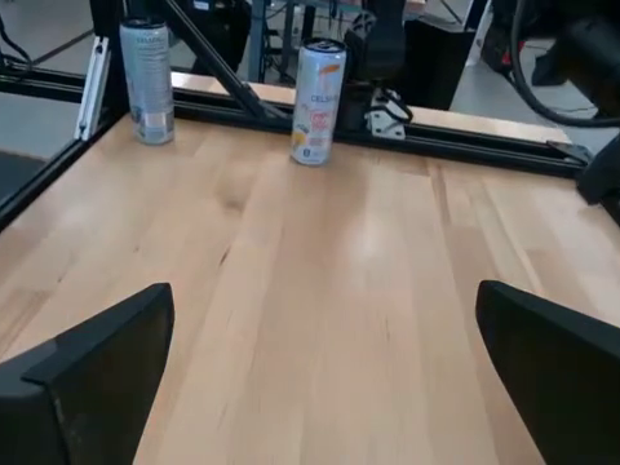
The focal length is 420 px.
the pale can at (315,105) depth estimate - 53 centimetres.
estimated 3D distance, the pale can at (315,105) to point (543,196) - 35 centimetres.
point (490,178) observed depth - 63 centimetres.
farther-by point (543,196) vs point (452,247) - 11 centimetres.
